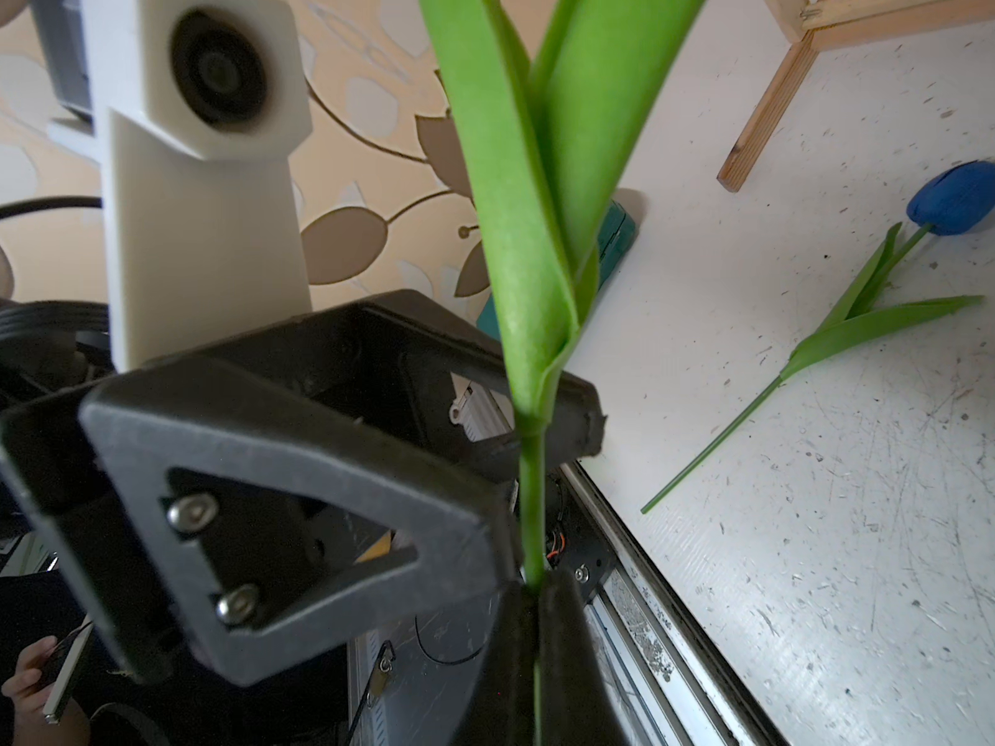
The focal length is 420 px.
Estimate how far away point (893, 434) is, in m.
0.26
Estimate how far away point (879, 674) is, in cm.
22.9
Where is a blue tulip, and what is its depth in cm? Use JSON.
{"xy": [958, 198], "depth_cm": 24.3}
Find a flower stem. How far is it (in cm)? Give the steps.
Position in the image: (776, 382)
Edge pixels: (642, 513), (781, 378)
Span in the image = √((781 − 642)² + (513 − 378)²) = 194 px
Real span ≈ 15.6 cm
Distance from the camera = focal length × real span ÷ span in the image = 420 × 15.6 ÷ 194 = 33.8 cm
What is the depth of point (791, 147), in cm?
37.0
